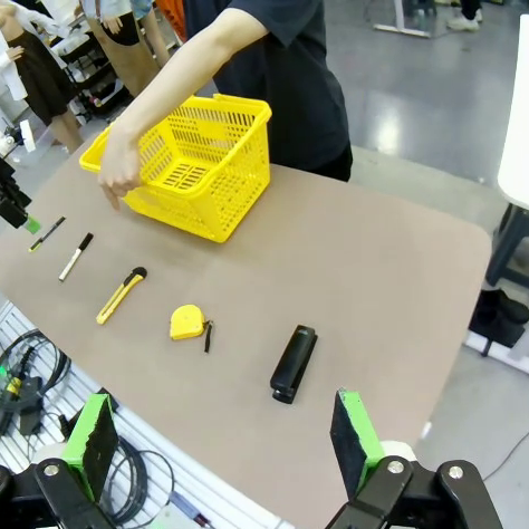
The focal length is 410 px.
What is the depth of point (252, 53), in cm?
78.2
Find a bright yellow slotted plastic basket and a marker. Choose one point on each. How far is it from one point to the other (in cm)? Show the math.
Bright yellow slotted plastic basket: pixel (204, 156), depth ~ 92.9 cm
Marker: pixel (88, 239), depth ~ 94.2 cm
Gap across the image ~ 34.1 cm
Depth gap = 94.2 - 92.9 = 1.3 cm
Distance = sqrt(gap across the image**2 + depth gap**2) = sqrt(34.1**2 + 1.3**2) = 34.1 cm
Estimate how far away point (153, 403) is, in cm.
66.3
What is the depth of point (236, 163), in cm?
68.6
